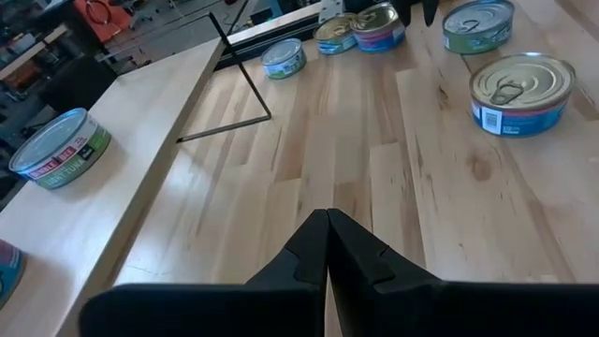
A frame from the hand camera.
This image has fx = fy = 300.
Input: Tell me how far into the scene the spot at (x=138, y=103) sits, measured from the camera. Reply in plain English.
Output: The range from the camera to the spot at (x=138, y=103) is 359 millimetres.
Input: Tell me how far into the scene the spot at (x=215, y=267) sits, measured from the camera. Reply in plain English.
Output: The range from the camera to the spot at (x=215, y=267) is 345 millimetres.
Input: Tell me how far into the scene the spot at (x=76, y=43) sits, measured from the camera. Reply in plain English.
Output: The range from the camera to the spot at (x=76, y=43) is 3243 millimetres.
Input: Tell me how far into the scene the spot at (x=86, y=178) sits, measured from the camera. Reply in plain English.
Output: The range from the camera to the spot at (x=86, y=178) is 282 millimetres.
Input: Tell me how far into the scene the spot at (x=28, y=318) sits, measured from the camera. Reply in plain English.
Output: The range from the camera to the spot at (x=28, y=318) is 187 millimetres.
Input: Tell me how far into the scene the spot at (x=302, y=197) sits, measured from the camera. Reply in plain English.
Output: The range from the camera to the spot at (x=302, y=197) is 364 millimetres.
